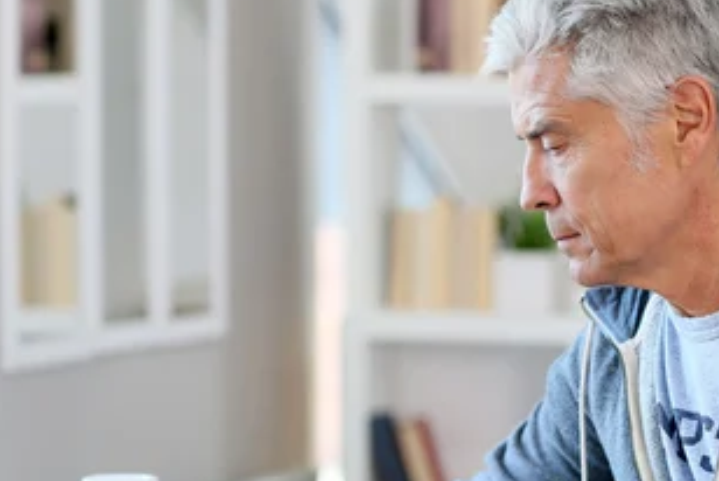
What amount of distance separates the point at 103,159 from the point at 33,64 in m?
0.36

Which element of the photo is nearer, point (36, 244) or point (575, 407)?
point (575, 407)

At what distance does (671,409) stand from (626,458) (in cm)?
6

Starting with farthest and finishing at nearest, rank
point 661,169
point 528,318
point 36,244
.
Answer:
point 528,318, point 36,244, point 661,169

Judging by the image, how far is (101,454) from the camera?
12.0 feet

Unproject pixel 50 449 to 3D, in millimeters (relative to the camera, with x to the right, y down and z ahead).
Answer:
(-503, 340, 3449)

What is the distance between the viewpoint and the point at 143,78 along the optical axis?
389 centimetres

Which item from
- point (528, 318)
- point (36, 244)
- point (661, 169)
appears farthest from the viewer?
point (528, 318)

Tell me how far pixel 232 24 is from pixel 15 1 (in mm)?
1061

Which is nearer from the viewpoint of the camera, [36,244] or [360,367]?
[36,244]

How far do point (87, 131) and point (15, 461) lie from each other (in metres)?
0.61

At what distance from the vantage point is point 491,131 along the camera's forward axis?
670cm

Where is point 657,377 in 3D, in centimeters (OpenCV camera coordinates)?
(26, 12, 182)

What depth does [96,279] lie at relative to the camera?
11.9 ft

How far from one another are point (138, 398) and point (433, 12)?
3.09 feet

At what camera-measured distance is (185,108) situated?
13.3ft

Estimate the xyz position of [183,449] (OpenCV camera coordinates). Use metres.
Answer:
(-0.34, 0.40, 4.06)

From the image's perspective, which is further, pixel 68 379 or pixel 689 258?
pixel 68 379

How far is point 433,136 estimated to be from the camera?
6487 mm

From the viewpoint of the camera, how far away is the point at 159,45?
3.93m

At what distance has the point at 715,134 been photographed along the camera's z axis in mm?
1707

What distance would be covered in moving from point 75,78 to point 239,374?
98cm

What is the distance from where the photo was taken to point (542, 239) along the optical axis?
13.3ft
